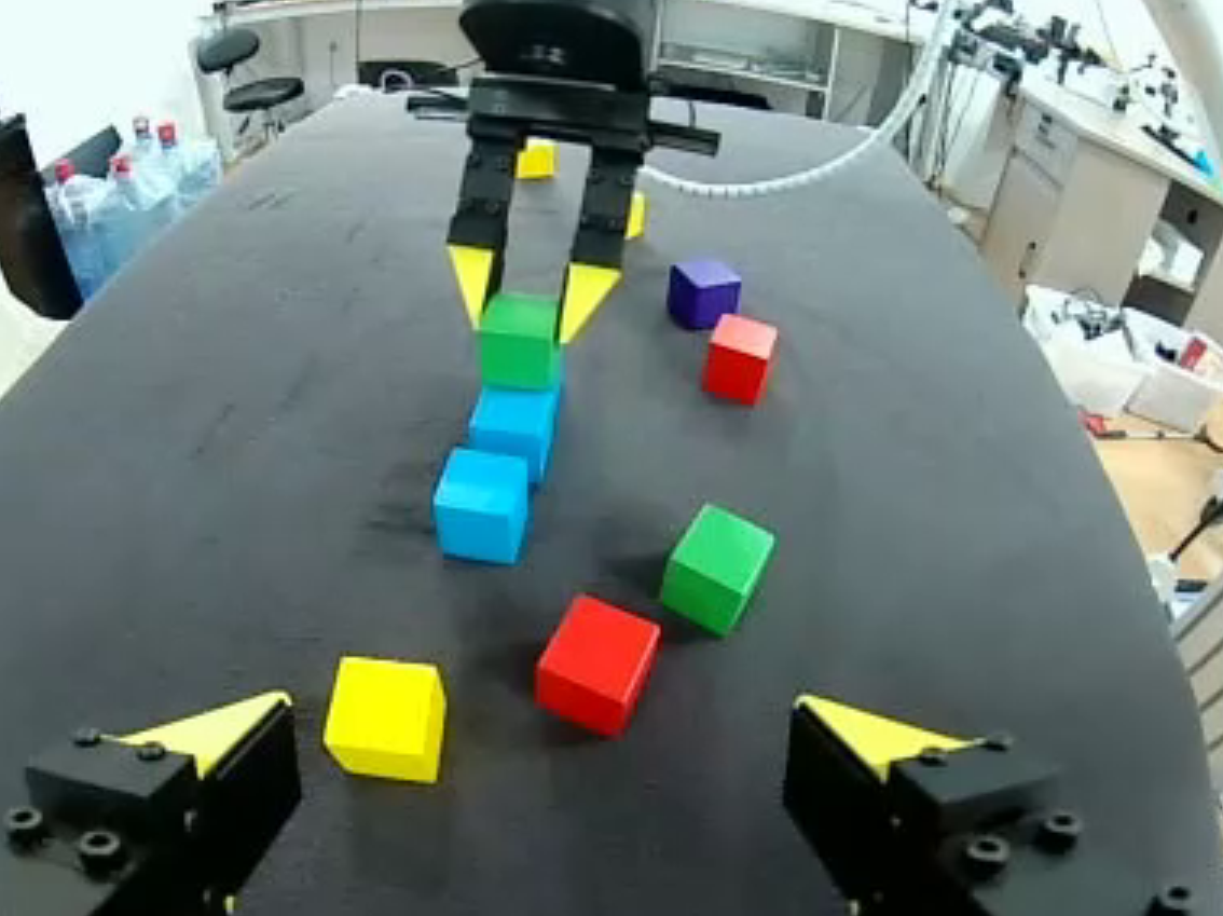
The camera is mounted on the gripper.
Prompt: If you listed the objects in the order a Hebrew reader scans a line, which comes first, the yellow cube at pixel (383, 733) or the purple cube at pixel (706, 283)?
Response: The purple cube

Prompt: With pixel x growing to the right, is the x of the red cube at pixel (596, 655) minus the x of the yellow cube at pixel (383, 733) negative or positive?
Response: Positive

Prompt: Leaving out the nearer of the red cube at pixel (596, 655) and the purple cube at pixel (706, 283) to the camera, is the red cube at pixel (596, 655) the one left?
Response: No

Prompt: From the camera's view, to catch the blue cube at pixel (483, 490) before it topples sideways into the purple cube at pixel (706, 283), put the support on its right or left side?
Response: Right

